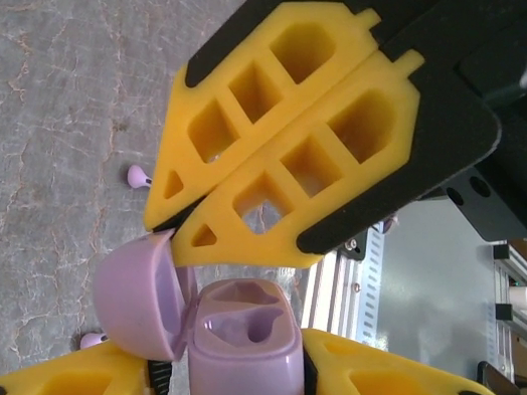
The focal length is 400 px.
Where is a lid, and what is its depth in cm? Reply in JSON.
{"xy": [145, 294], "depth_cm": 6.5}
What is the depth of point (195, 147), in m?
0.088
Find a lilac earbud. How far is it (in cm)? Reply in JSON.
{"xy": [139, 179], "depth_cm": 28.6}
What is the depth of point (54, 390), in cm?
6.7
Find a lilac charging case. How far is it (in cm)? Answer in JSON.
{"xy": [236, 327], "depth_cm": 7.5}
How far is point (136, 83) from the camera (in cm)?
30.9
